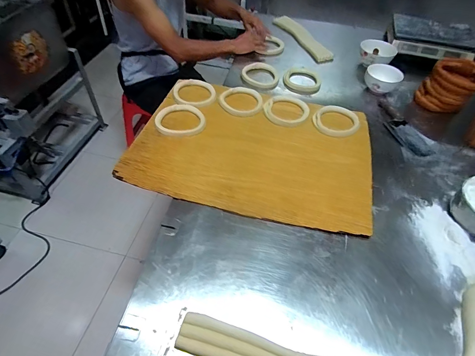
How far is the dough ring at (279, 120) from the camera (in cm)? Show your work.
Endpoints: (263, 105), (308, 116)
Actual size ~ 16.2 cm
Apparent size = sqrt((308 - 263)**2 + (116 - 105)**2) = 46 px
Focal length ~ 290 px
Distance from the camera = focal length * actual size / apparent size = 290 * 16.2 / 46 = 102.1 cm
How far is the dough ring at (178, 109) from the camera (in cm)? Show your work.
Endpoints: (154, 119), (205, 120)
Actual size ~ 16.5 cm
Apparent size = sqrt((205 - 154)**2 + (120 - 119)**2) = 51 px
Distance from the camera = focal length * actual size / apparent size = 290 * 16.5 / 51 = 93.8 cm
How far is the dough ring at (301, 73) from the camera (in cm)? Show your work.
Endpoints: (282, 81), (321, 81)
Actual size ~ 15.3 cm
Apparent size = 321 - 282 = 39 px
Distance from the camera = focal length * actual size / apparent size = 290 * 15.3 / 39 = 113.8 cm
